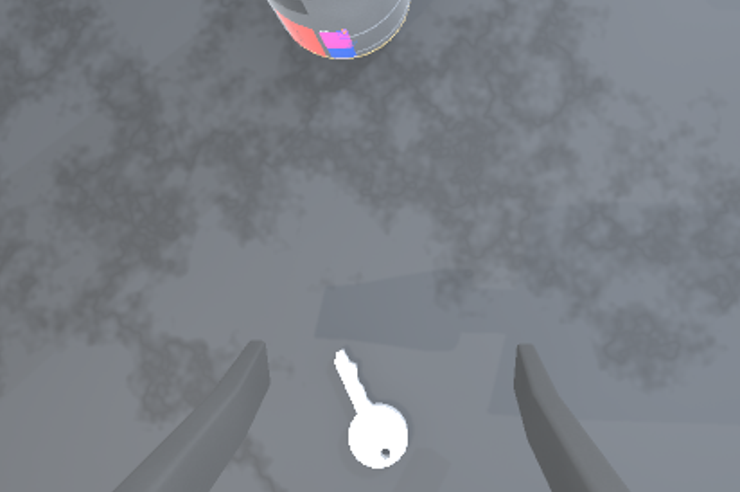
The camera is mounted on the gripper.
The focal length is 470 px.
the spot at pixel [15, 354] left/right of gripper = left
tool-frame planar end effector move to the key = left by 0.9 centimeters, down by 3.3 centimeters
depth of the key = 17.3 centimeters
